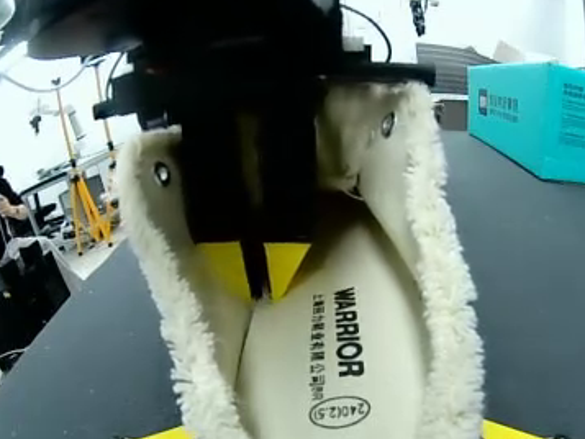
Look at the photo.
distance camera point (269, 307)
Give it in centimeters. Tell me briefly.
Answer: 13.8cm.
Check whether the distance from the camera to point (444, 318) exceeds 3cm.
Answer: Yes
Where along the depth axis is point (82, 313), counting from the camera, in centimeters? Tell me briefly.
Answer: About 20.3cm from the camera.
